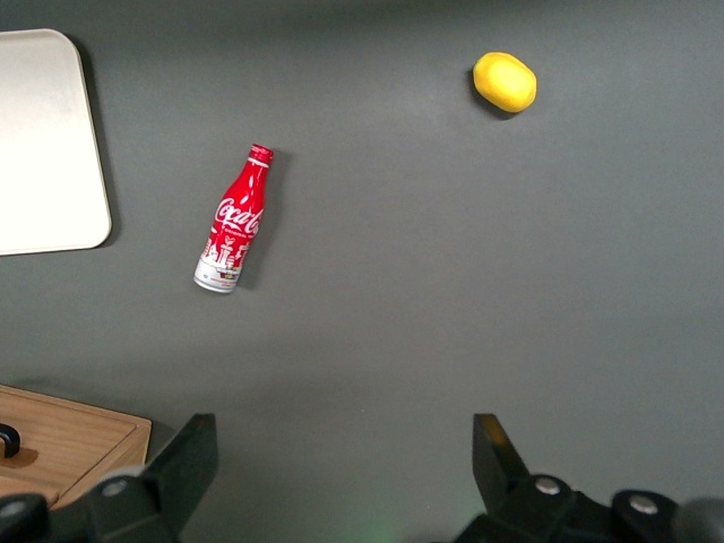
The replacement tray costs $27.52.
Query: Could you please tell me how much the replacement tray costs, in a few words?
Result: It costs $27.52.
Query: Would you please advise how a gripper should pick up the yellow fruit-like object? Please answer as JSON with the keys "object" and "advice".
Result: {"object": "yellow fruit-like object", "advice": "Please close the jaws gently around its middle from opposite sides, as its rounded shape could roll or slip."}
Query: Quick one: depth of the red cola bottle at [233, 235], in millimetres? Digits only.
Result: 543
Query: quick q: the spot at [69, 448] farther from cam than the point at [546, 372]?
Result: No
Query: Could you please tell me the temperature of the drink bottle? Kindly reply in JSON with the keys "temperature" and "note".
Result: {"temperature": null, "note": "I'm sorry, but the photo can't show how warm or cold the bottle is."}
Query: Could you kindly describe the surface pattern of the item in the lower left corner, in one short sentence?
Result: It has a light brown wood-grain pattern.
